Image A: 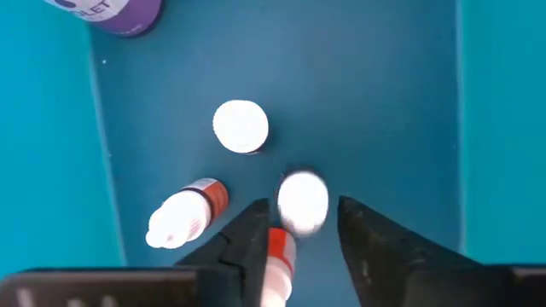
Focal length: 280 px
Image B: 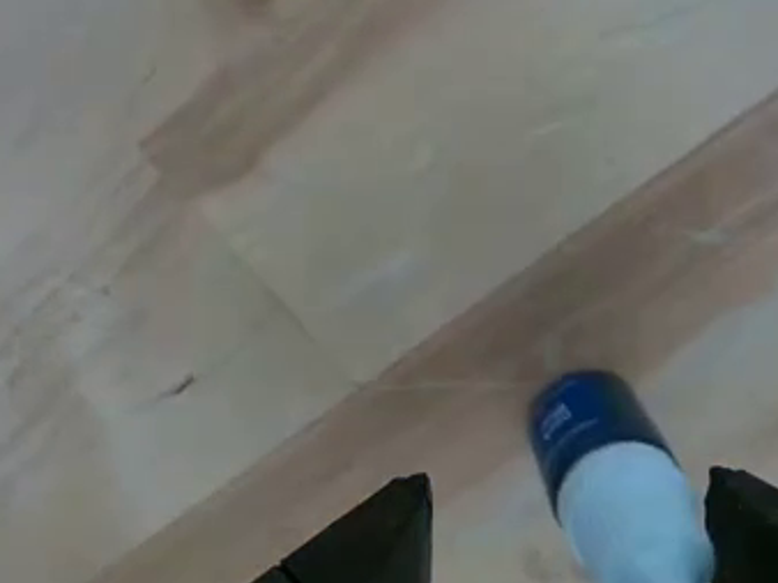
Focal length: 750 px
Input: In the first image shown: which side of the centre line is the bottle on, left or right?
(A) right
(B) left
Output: (B) left
